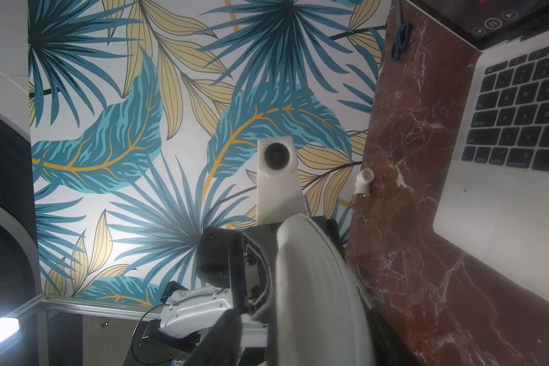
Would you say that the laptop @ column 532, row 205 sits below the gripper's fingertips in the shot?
no

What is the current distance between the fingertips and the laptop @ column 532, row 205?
0.231 m

